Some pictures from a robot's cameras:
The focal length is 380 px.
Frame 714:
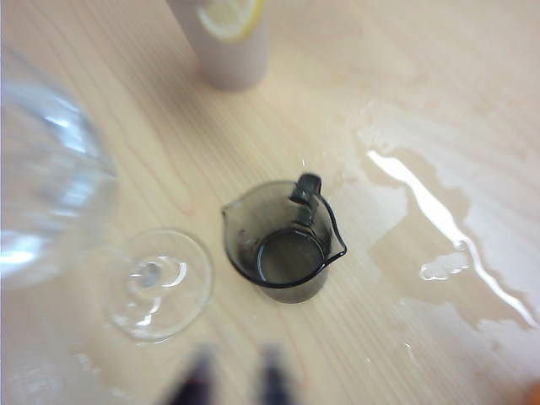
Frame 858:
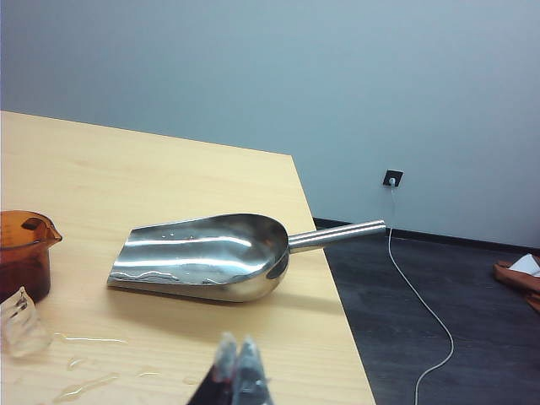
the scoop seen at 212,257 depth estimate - 0.39 metres
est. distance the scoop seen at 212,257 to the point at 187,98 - 1.45 metres
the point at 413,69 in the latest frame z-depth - 1.78 metres
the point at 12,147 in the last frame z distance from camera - 0.57 metres
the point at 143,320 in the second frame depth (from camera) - 0.32 metres
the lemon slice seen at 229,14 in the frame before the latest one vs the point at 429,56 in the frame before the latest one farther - The point at 429,56 in the frame before the latest one
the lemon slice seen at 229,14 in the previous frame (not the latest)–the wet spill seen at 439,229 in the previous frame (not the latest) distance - 0.18 metres
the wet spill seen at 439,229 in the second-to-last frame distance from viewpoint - 0.24 metres
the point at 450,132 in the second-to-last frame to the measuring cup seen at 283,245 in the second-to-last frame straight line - 0.14 metres
